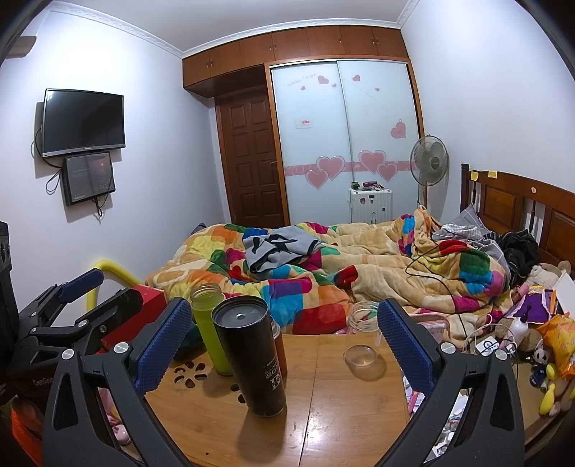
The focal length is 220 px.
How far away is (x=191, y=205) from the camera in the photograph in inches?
91.34

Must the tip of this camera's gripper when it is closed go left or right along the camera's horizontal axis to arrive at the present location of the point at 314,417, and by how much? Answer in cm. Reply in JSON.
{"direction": "right", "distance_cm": 5.0}

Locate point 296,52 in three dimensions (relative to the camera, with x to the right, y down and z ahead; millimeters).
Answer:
(148, -1943, 1706)

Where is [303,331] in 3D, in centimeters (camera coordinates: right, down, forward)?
(6.4, 28.1, 62.9)

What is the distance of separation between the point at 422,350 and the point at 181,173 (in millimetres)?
2461

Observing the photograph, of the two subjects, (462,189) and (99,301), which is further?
(462,189)

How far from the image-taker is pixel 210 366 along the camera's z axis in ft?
1.263

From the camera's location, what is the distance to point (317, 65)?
5.806ft

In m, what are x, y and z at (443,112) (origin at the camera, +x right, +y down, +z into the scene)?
(1.390, -1.088, 1.295)

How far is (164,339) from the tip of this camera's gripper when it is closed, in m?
0.072

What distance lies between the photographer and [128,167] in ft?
4.516

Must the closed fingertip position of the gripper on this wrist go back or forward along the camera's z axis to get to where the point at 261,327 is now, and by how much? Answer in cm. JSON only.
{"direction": "forward", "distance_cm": 8.7}

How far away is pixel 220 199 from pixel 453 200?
2829mm

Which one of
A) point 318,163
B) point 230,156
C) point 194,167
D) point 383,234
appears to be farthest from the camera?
point 230,156

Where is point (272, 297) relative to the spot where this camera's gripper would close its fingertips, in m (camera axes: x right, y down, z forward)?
(-0.032, 0.149, 0.552)

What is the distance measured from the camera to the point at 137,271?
146.7 centimetres

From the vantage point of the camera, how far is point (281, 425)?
0.253m

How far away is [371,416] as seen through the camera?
241mm

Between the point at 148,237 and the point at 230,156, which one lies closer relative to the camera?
the point at 148,237

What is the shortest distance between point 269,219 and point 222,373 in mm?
2761

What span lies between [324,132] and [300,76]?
2.246 feet

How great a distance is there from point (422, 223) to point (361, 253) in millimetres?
325

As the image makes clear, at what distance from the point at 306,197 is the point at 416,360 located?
2298mm

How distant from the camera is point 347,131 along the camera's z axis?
1.983 metres

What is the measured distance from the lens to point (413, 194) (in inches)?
79.56

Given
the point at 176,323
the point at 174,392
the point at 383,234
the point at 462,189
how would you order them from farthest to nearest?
the point at 462,189 → the point at 383,234 → the point at 174,392 → the point at 176,323
